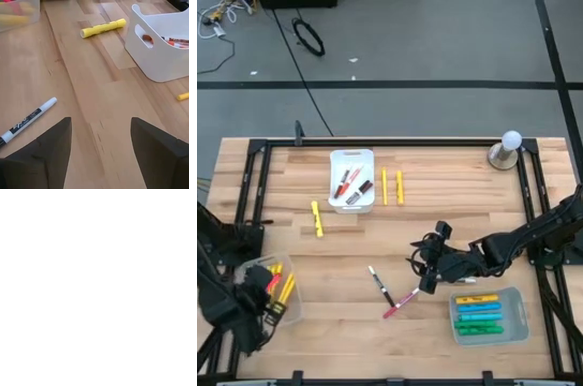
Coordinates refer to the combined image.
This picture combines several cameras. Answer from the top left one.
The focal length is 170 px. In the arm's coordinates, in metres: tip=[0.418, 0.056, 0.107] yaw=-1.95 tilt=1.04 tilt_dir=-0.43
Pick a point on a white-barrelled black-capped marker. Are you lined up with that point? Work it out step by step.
White-barrelled black-capped marker: at (22, 127)
Going straight down, the gripper lands at: (87, 173)
Offset right in the picture ≈ -0.087 m
Offset up in the picture ≈ 0.054 m
Picture right, in the arm's axes = (cos(yaw), sin(yaw)) = (cos(-1.95), sin(-1.95)) = (-0.370, -0.929)
Picture up, in the arm's axes = (-sin(yaw), cos(yaw)) = (0.929, -0.370)
Move = offset right × picture right + offset up × picture up = -0.087 × (-0.370, -0.929) + 0.054 × (0.929, -0.370) = (0.082, 0.061) m
New position = tip + move = (0.418, 0.056) + (0.082, 0.061) = (0.500, 0.117) m
Length of the move = √(0.082² + 0.061²) = 0.102 m
Lined up (within 0.02 m)? 0.102 ≥ 0.02, so no
